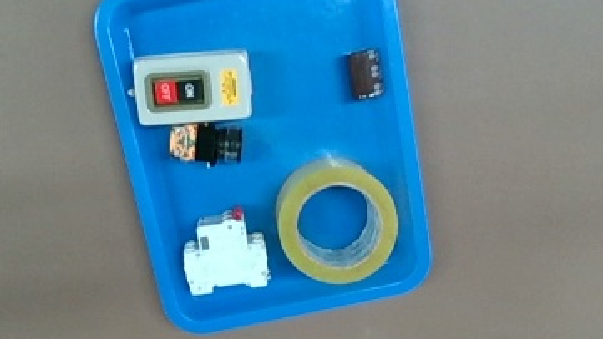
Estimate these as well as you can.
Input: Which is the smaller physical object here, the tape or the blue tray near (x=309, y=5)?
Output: The tape.
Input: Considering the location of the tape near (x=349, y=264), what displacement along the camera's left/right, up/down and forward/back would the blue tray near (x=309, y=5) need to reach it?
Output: Right: 3.9 cm; down: 23.6 cm; forward: 1.9 cm.
